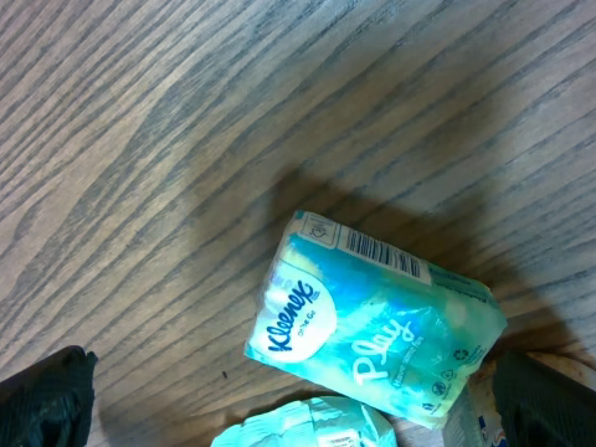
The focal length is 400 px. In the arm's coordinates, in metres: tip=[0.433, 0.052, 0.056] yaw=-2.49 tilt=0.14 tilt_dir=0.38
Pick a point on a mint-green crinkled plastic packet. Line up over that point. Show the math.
Mint-green crinkled plastic packet: at (376, 324)
Spot straight below the gripper: (317, 291)
Offset right in the image ≈ 0.019 m
Offset up in the image ≈ -0.010 m
Image right, in the arm's axes = (cos(yaw), sin(yaw)) = (cos(-2.49), sin(-2.49)) = (-0.795, -0.606)
Image up, in the arm's axes = (-sin(yaw), cos(yaw)) = (0.606, -0.795)
Move = offset right × image right + offset up × image up = 0.019 × (-0.795, -0.606) + (-0.010) × (0.606, -0.795) = (-0.021, -0.004) m
New position = tip + move = (0.433, 0.052) + (-0.021, -0.004) = (0.412, 0.048) m
Length of the move = √((-0.021)² + (-0.004)²) = 0.021 m
Lined up before the move (within 0.02 m)? 0.021 ≥ 0.02, so no
